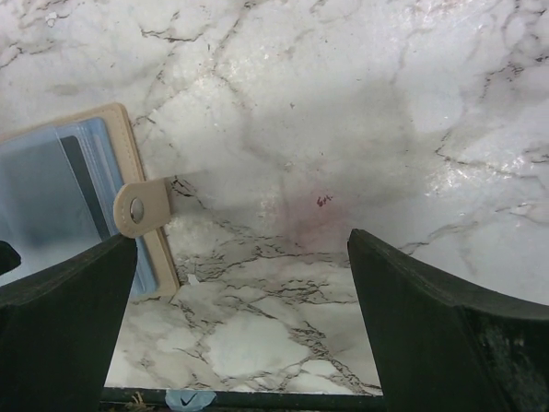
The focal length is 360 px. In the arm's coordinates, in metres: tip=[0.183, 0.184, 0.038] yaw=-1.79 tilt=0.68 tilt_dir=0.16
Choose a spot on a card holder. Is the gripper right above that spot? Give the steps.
Card holder: pixel (95, 195)
Going straight down, the gripper lands at: (260, 220)
Gap right in the image ≈ -0.081 m
Gap up in the image ≈ 0.011 m
Image right, in the arm's axes = (cos(yaw), sin(yaw)) = (cos(-1.79), sin(-1.79)) = (-0.217, -0.976)
Image up, in the arm's axes = (-sin(yaw), cos(yaw)) = (0.976, -0.217)
Move = gap right × image right + gap up × image up = -0.081 × (-0.217, -0.976) + 0.011 × (0.976, -0.217) = (0.028, 0.077) m
New position = tip + move = (0.183, 0.184) + (0.028, 0.077) = (0.211, 0.261) m
Distance to move = √(0.028² + 0.077²) = 0.082 m
Lined up (within 0.02 m)? 0.082 ≥ 0.02, so no
